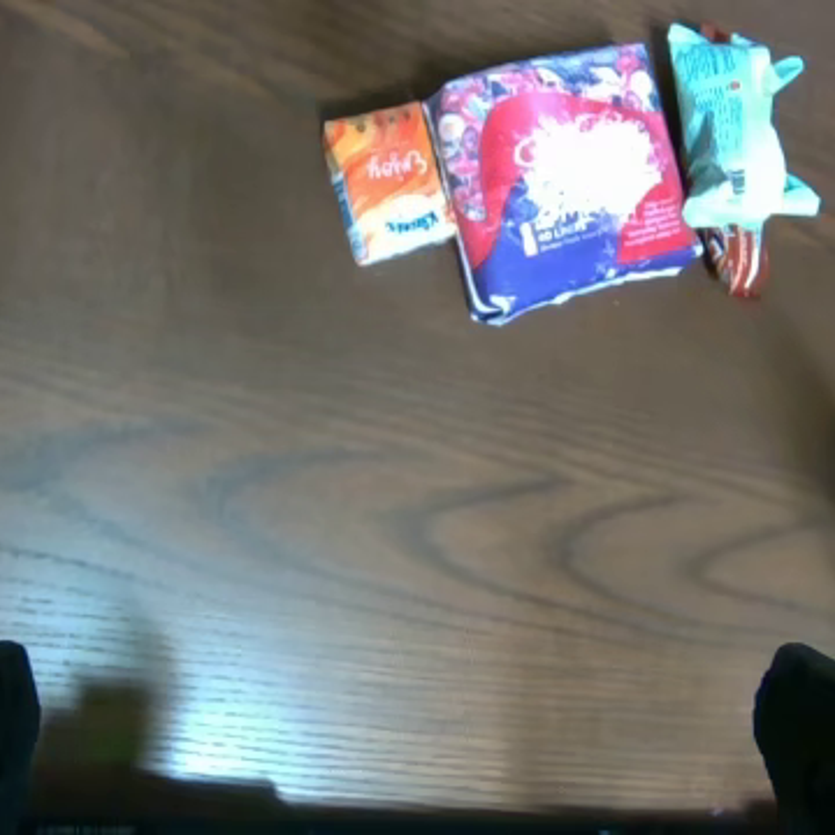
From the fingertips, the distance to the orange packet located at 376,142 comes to 34.1 cm.
